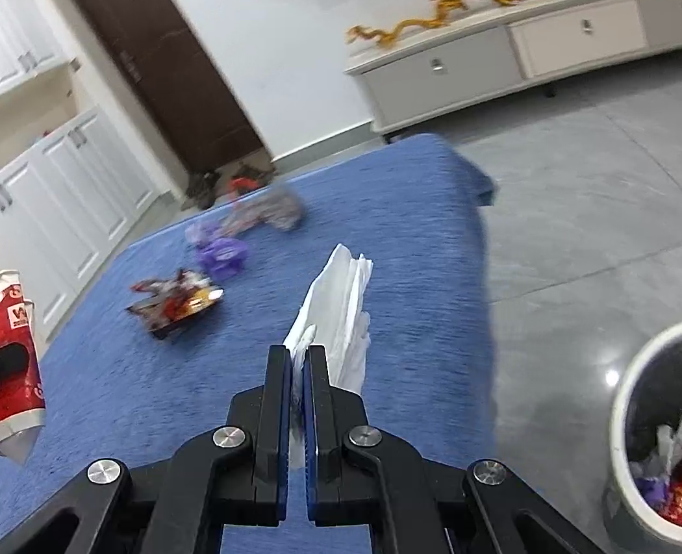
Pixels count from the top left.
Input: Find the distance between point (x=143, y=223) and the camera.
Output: 254.4 cm
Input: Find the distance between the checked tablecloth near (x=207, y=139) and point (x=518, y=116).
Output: I can't answer that: there isn't a checked tablecloth in the photo.
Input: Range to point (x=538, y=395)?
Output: 63.4 cm
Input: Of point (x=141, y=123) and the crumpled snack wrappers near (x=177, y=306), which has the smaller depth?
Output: the crumpled snack wrappers near (x=177, y=306)
